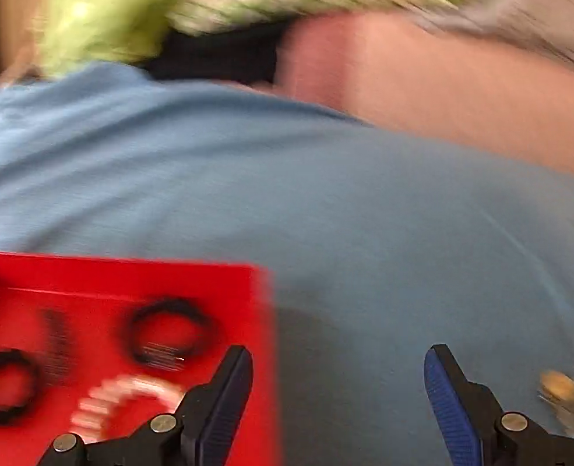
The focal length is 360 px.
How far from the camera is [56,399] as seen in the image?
6.08 inches

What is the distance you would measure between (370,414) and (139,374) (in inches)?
5.10

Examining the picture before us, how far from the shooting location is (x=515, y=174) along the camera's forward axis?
0.426 metres

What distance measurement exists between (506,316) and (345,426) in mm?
156

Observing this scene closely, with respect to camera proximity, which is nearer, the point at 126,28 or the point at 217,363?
the point at 217,363

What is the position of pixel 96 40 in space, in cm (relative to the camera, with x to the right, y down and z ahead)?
(-31.0, -30.3, 44.6)

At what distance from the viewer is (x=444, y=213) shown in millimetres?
328

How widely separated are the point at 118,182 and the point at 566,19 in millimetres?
705

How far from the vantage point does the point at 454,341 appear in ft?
0.697

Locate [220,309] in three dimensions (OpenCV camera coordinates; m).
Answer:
(-0.042, 0.047, 0.218)

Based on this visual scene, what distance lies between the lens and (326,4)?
0.460m

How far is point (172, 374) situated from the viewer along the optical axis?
0.179 metres

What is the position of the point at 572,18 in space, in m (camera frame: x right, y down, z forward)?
(0.469, -0.394, 0.386)

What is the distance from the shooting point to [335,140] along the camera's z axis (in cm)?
42.9

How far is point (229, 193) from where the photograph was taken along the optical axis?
1.055ft

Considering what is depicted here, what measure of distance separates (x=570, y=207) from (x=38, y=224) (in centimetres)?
61.1

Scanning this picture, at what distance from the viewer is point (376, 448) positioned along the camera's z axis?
0.157 m

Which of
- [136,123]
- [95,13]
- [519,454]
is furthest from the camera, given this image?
[95,13]

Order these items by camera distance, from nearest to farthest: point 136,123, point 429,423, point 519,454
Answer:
1. point 519,454
2. point 429,423
3. point 136,123

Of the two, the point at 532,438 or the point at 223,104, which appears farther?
the point at 223,104

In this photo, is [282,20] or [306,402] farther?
[282,20]

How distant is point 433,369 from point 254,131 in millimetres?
372

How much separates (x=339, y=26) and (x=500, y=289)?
43.8 centimetres
